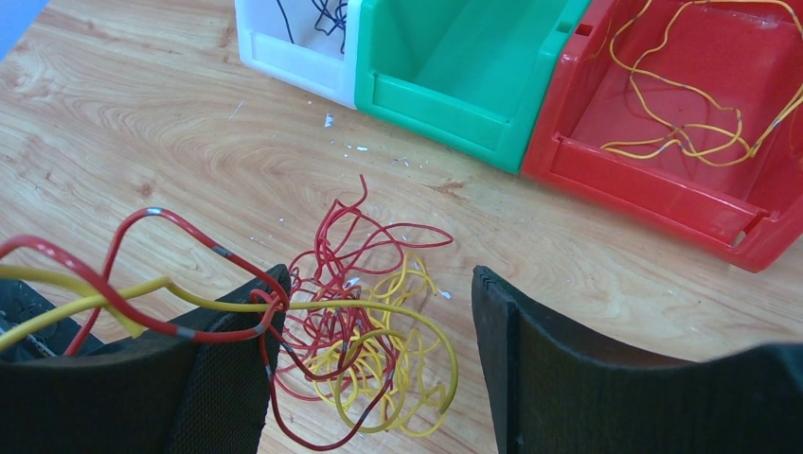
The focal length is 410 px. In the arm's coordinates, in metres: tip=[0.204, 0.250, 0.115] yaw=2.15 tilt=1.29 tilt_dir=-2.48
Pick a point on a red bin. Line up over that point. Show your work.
Red bin: at (653, 184)
Where the gripper would land: (436, 325)
Gap right in the picture ≈ 0.118 m
Gap up in the picture ≈ 0.056 m
Picture right, in the arm's axes = (cos(yaw), sin(yaw)) = (cos(2.15), sin(2.15)) = (-0.547, 0.837)
Picture up, in the arm's axes = (-sin(yaw), cos(yaw)) = (-0.837, -0.547)
Move = gap right · picture right + gap up · picture up = 0.118 · (-0.547, 0.837) + 0.056 · (-0.837, -0.547) = (-0.111, 0.068) m
New position = tip + move = (0.204, 0.250) + (-0.111, 0.068) = (0.093, 0.318) m
Length of the move = √((-0.111)² + 0.068²) = 0.130 m
Lined up already (within 0.02 m)? 0.130 ≥ 0.02, so no
